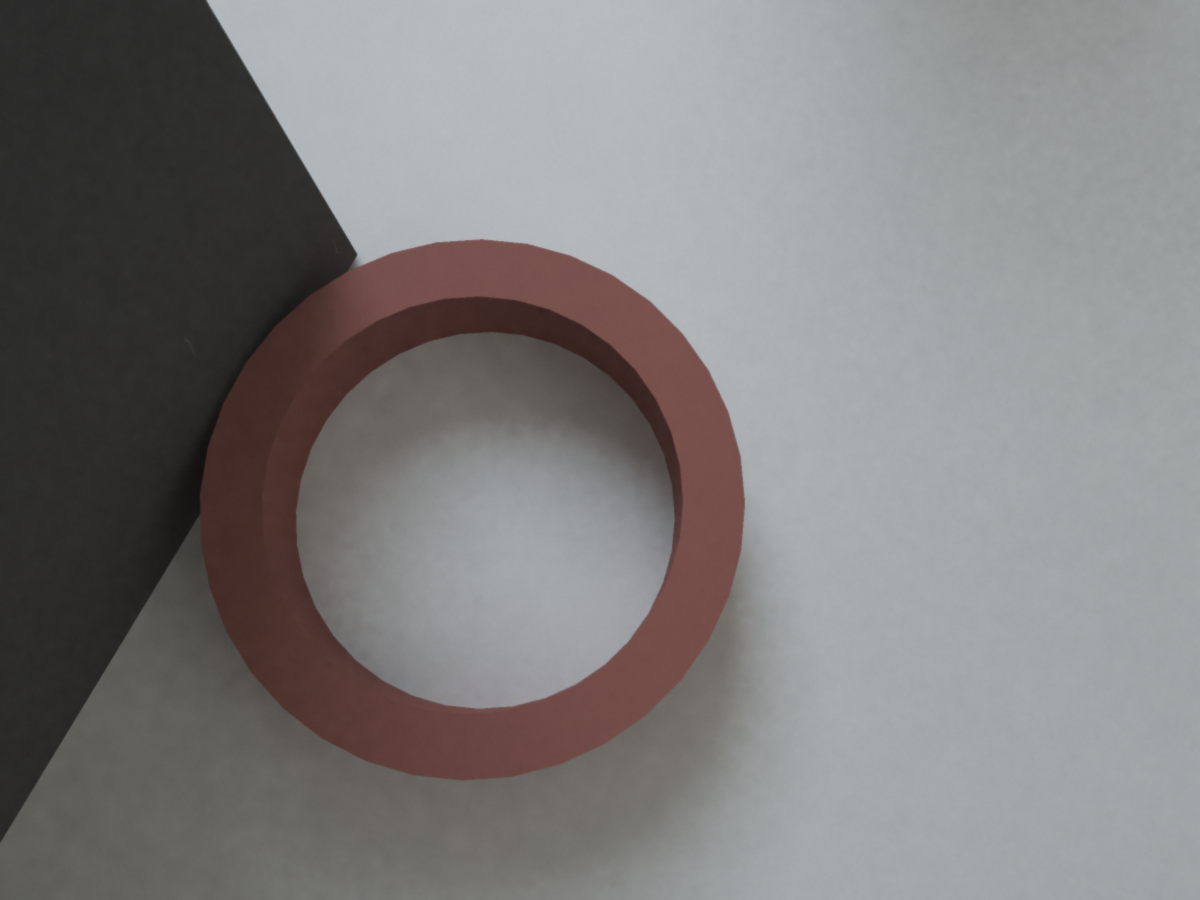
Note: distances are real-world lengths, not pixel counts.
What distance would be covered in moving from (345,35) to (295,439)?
92mm

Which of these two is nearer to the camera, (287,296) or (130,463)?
(130,463)

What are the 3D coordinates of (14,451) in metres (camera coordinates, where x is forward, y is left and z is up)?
(0.160, 0.081, 0.000)

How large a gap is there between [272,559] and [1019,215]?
167mm

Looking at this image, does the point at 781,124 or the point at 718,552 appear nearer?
the point at 718,552

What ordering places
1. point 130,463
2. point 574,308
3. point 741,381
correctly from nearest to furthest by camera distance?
point 130,463 → point 574,308 → point 741,381

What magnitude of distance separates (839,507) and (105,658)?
0.15 m

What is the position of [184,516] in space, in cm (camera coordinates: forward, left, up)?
(22.7, 8.1, -1.3)

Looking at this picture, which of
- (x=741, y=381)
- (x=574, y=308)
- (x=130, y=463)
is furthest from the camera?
(x=741, y=381)

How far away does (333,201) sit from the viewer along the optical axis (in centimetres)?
24.5

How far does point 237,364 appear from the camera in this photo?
0.21m

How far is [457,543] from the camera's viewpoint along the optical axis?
233mm

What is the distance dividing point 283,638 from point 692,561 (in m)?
0.07

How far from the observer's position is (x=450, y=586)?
0.758 ft

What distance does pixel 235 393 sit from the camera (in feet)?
0.70

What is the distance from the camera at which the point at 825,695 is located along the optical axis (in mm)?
227

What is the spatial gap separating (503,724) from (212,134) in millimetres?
107

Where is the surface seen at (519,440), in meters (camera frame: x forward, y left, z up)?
(0.236, 0.016, 0.002)

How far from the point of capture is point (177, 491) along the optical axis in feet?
0.71

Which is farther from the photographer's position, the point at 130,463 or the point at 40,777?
the point at 40,777

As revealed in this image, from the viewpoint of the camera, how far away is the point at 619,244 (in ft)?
0.80

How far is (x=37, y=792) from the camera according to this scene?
0.735 ft

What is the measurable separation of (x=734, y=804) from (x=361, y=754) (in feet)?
0.24
